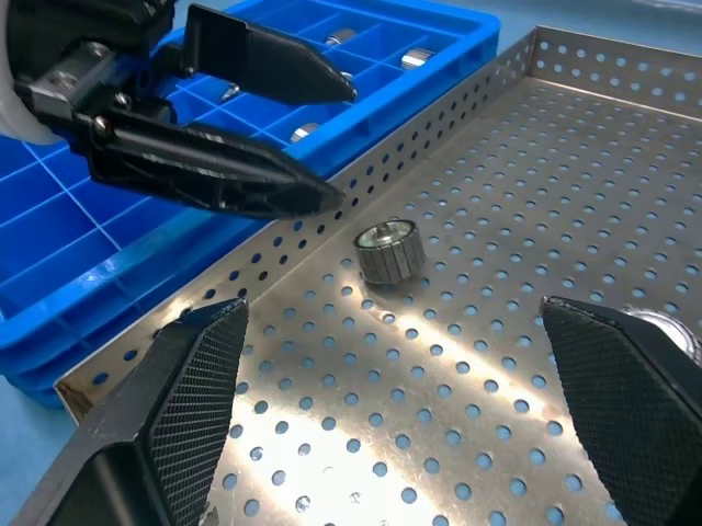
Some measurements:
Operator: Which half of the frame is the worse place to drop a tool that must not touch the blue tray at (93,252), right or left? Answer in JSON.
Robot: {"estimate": "left"}
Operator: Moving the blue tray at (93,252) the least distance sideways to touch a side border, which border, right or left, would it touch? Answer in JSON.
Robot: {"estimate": "left"}
